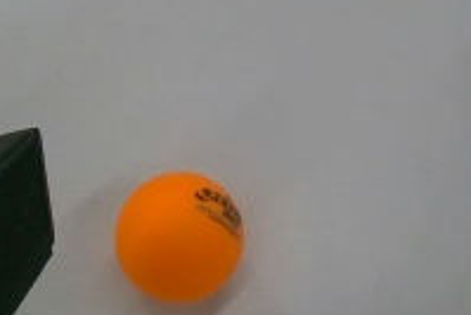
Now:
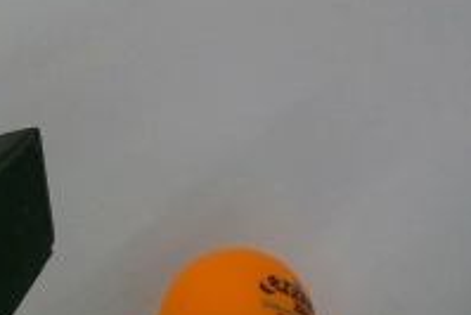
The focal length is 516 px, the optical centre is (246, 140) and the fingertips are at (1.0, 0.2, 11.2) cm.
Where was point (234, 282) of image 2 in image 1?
[175, 194]
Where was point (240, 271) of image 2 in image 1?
[181, 186]
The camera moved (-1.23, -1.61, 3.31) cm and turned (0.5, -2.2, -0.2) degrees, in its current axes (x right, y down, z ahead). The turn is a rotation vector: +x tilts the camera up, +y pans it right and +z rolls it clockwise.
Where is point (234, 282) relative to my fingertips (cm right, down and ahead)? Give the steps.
Match in image 1: (175, 194)
Lens distortion: small
Without the rotation = (175, 194) rotated by (-0.5, 2.2, 0.2) degrees = (195, 198)
Shift in y = 198 - 282 = -84 px
Pixels from centre = 198 - 140 = 58 px
Depth = (focal length * move down - pixels from centre * move ahead) / shift = (516 * (-1.61) - 58 * 3.31) / (-84) = (-830.76 - 191.98) / (-84) = -1022.74 / (-84) = 12.2 cm
Right of the camera = (x - centre x) * depth / focal length = (234 - 246) * 12.2 / 516 = -0.3 cm
Down from the camera = (y - centre y) * depth / focal length = (282 - 140) * 12.2 / 516 = 3.4 cm
From the fingertips = (right, down, depth) - fingertips = (-0.3, 3.4, 12.2) - (1.0, 0.2, 11.2) = (-1.3, 3.2, 1.0) cm
Between the fingers? no
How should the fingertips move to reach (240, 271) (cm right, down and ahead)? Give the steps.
Match in image 1: (181, 186)
Lens distortion: small
Without the rotation = (181, 186) rotated by (-0.5, 2.2, 0.2) degrees = (201, 190)
Shift in y = 190 - 271 = -81 px
Pixels from centre = 190 - 140 = 50 px
Depth = (focal length * move down - pixels from centre * move ahead) / shift = (516 * (-1.61) - 50 * 3.31) / (-81) = (-830.76 - 165.5) / (-81) = -996.26 / (-81) = 12.3 cm
Right of the camera = (x - centre x) * depth / focal length = (240 - 246) * 12.3 / 516 = -0.1 cm
Down from the camera = (y - centre y) * depth / focal length = (271 - 140) * 12.3 / 516 = 3.1 cm
From the fingertips = (right, down, depth) - fingertips = (-0.1, 3.1, 12.3) - (1.0, 0.2, 11.2) = (-1.1, 2.9, 1.1) cm
Between the fingers? no
